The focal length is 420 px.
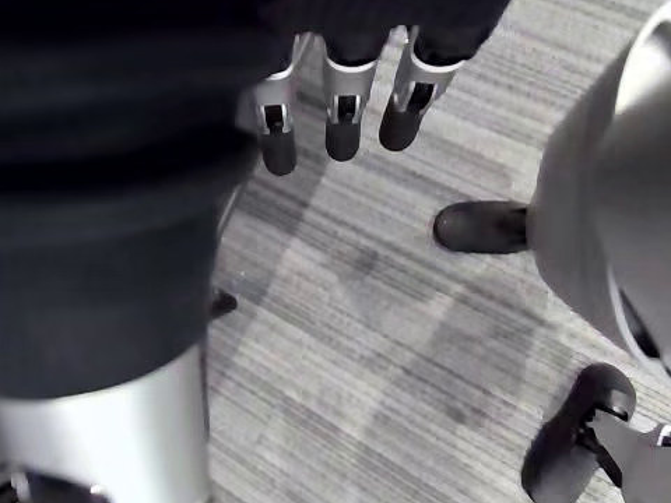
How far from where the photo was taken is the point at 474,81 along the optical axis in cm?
62.1

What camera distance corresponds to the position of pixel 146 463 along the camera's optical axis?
8.2 centimetres

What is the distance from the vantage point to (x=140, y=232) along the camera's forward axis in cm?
5.4

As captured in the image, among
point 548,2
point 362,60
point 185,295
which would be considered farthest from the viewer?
point 548,2

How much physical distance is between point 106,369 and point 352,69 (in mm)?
122

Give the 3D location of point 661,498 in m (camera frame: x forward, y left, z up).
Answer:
(0.342, -0.240, -0.183)

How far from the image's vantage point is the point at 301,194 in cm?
67.2

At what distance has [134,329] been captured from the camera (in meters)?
0.065

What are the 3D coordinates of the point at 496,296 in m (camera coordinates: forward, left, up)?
(0.614, -0.218, -0.062)

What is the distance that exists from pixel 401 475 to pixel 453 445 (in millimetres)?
90

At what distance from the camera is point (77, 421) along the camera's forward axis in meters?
0.069

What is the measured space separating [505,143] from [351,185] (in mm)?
218

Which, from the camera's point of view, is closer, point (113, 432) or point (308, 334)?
point (113, 432)

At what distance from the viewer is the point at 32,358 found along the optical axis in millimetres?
56

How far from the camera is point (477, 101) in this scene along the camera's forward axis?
2.035 ft

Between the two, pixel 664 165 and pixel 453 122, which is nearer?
pixel 664 165

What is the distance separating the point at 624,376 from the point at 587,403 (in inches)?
2.24

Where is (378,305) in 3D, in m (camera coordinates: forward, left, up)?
(0.647, -0.061, -0.080)

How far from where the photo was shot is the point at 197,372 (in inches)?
3.76

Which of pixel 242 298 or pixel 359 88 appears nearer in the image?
pixel 359 88

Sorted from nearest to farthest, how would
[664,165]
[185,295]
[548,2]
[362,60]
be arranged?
[185,295]
[362,60]
[664,165]
[548,2]

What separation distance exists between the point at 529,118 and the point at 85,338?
0.653 meters

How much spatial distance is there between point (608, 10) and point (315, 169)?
0.439 metres
